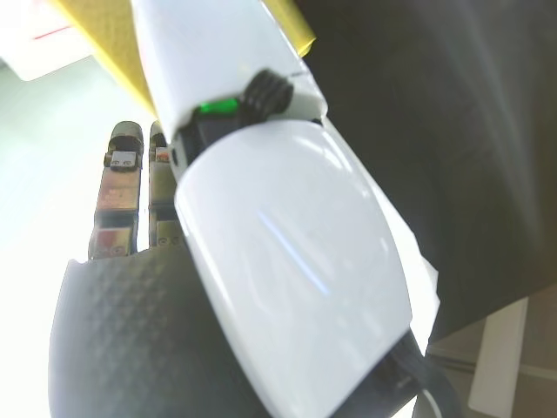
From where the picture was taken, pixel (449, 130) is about 55 centimeters away.
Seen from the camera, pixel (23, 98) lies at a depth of 26 centimeters.
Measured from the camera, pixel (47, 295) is 25 centimeters away.
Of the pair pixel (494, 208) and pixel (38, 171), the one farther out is pixel (494, 208).
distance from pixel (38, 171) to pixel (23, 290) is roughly 11 centimeters
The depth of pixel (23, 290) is 24 centimeters.
